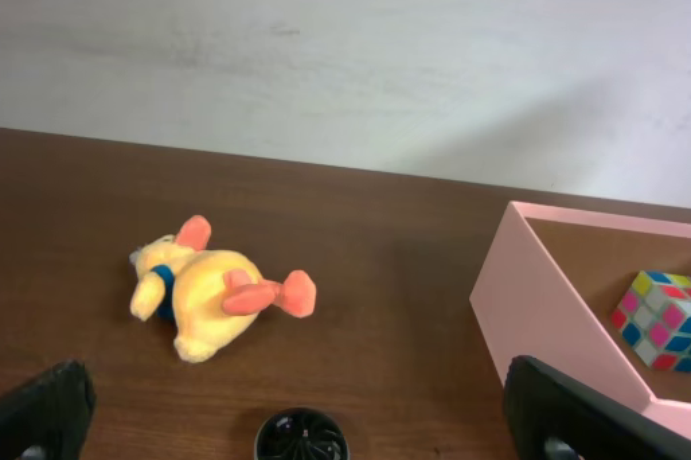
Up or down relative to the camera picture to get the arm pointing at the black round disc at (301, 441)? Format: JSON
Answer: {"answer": "down"}
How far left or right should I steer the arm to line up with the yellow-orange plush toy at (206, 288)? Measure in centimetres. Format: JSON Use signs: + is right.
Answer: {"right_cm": -6.1}
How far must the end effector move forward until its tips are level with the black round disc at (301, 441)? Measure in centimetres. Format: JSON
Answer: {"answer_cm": 9.2}
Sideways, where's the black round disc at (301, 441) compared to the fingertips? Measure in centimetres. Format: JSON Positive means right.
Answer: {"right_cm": 0.3}
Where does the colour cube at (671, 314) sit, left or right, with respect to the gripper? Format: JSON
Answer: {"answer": "right"}
